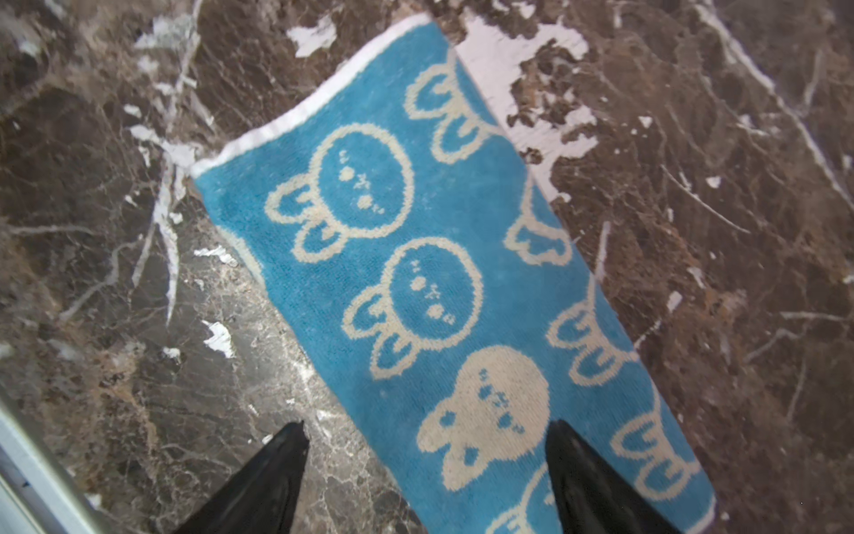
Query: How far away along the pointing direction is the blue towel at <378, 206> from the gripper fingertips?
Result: Approximately 7.5 cm
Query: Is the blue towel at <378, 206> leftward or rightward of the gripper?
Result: Left
